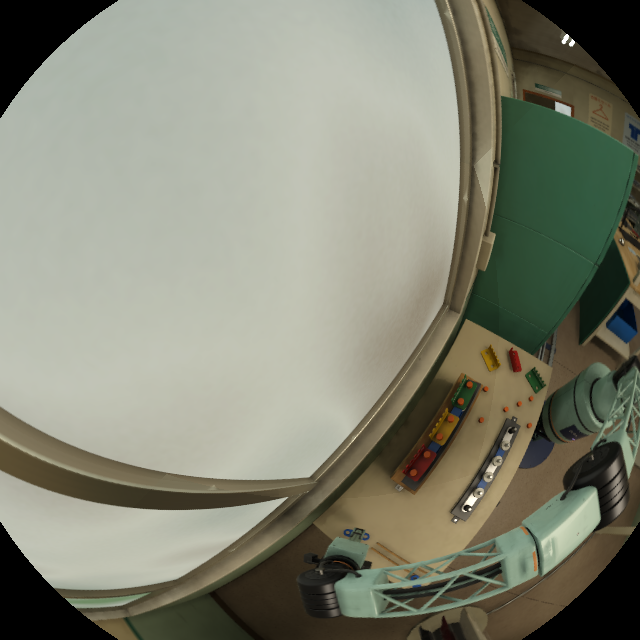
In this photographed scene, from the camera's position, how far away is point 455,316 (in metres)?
0.71

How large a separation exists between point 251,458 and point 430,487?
0.63 meters

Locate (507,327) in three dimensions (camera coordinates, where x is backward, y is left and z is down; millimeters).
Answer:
(-802, -865, 35)

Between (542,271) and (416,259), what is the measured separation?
642 millimetres

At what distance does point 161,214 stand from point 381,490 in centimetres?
82.6

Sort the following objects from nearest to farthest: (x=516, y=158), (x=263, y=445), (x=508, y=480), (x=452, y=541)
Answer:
(x=263, y=445) < (x=516, y=158) < (x=452, y=541) < (x=508, y=480)

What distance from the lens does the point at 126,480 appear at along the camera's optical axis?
99 mm

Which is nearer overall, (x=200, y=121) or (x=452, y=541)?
(x=200, y=121)

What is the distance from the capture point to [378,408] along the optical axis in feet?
1.89

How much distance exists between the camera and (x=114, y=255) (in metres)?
0.08

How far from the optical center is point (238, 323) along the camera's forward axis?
156 millimetres

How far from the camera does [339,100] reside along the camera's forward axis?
0.385ft

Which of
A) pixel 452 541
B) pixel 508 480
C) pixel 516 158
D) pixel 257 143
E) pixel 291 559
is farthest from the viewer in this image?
pixel 291 559

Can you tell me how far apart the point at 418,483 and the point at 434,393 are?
342mm

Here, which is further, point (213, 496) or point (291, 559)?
point (291, 559)

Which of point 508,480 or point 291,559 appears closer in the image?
point 508,480

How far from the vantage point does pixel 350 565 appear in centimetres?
24.6

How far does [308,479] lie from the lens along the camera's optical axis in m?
0.48

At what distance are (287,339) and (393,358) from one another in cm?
37.2

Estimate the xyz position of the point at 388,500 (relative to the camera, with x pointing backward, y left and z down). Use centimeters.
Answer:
(-54.7, -22.0, 57.9)

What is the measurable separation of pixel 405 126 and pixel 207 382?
0.33m

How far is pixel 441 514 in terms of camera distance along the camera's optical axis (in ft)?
1.51

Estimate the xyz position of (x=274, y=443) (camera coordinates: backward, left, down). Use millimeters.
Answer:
(-279, 63, 170)
